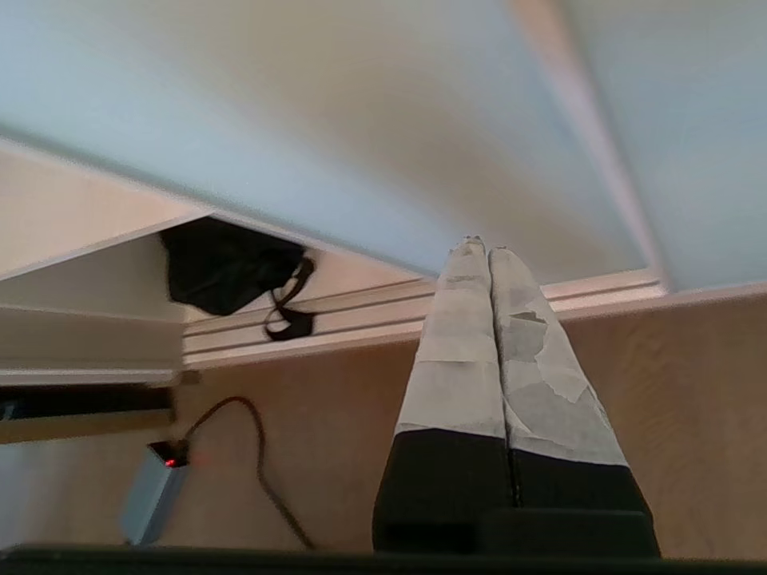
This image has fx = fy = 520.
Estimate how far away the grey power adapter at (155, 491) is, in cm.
122.5
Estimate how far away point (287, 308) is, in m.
1.071
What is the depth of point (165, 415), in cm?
126.8
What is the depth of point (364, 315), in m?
1.007
